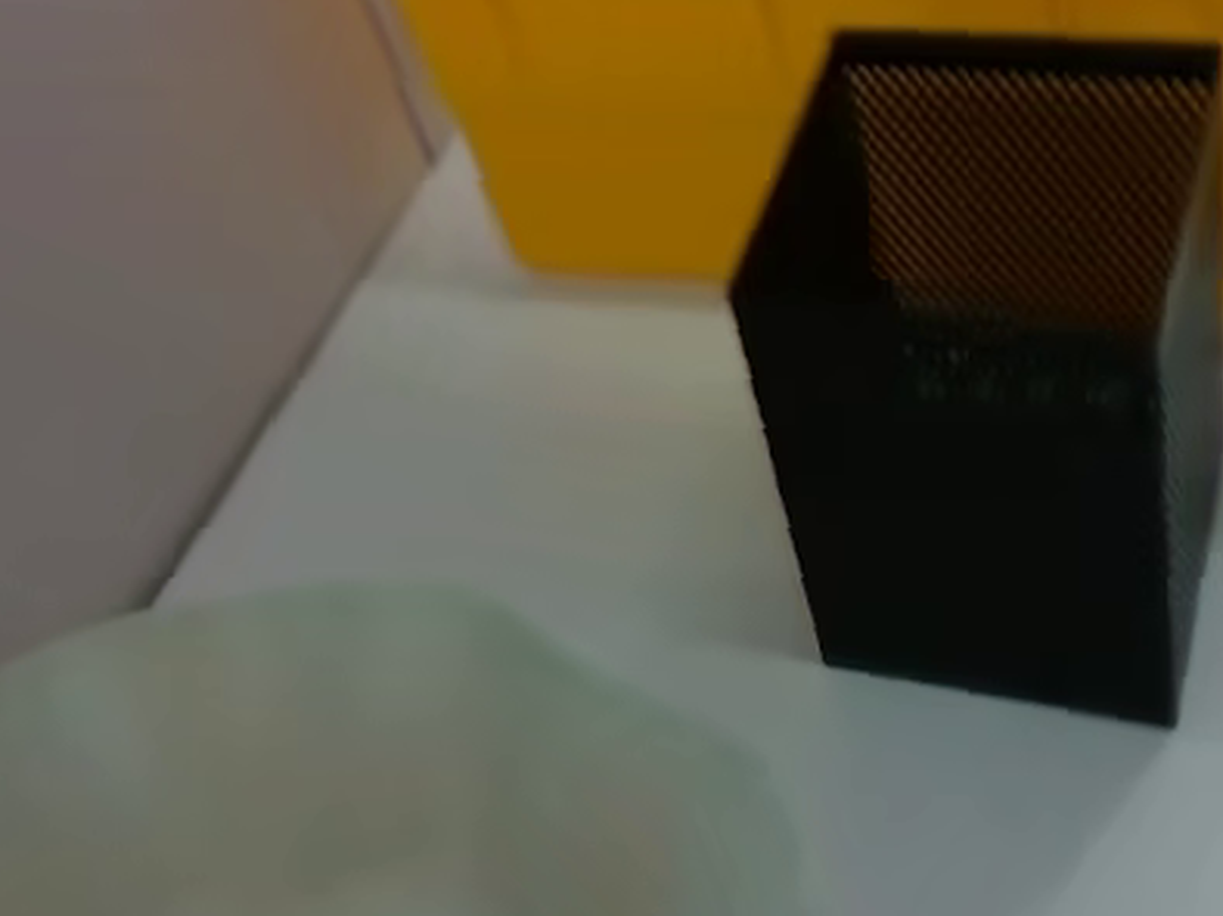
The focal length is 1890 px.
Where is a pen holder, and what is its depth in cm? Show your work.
Location: (1004, 166)
Edge pixels: (966, 686), (989, 38)
Size in pixels = sqrt((989 - 966)**2 + (686 - 38)**2) = 648 px
Actual size ~ 12.7 cm
Depth = focal length * actual size / size in pixels = 1890 * 12.7 / 648 = 37.0 cm
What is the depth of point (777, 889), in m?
0.301
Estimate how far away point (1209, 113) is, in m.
0.319
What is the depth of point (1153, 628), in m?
0.343
